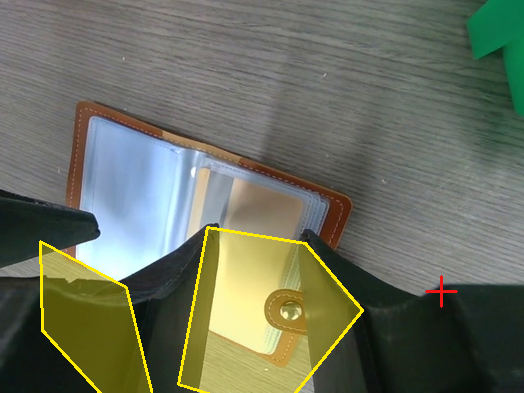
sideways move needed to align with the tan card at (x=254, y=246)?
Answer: 0.002m to the left
